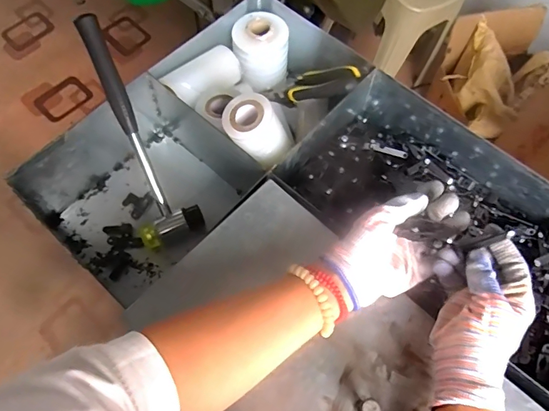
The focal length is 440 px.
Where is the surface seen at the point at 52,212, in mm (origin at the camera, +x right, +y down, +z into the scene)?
(-289, 9, 570)

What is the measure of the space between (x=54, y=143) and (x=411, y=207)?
15.36 inches

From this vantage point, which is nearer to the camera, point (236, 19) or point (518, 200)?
point (518, 200)

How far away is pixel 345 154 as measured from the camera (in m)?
0.554

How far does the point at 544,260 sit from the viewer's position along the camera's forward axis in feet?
1.625

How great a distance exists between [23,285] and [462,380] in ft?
4.449

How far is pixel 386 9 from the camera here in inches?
48.94

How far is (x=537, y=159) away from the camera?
3.463ft

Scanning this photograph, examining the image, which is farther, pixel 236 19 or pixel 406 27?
pixel 406 27

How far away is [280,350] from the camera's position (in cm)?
34.3

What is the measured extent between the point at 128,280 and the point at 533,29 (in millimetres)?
1421

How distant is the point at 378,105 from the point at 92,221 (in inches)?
16.60

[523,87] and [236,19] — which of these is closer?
[236,19]

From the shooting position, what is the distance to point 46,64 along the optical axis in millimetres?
1686

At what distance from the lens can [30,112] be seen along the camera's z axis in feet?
5.100

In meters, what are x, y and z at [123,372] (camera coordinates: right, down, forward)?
(-0.094, 0.104, 0.273)

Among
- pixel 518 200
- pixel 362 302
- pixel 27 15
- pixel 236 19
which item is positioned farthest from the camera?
pixel 27 15

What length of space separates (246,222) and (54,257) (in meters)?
1.137

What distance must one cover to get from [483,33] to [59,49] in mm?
1534

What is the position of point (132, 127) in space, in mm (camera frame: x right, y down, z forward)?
(-169, -92, 520)

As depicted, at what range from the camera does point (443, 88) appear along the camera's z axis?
1.438 m

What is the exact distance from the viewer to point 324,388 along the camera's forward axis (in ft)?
1.262

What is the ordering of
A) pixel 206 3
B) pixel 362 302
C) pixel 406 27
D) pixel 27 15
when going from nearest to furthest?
1. pixel 362 302
2. pixel 206 3
3. pixel 406 27
4. pixel 27 15
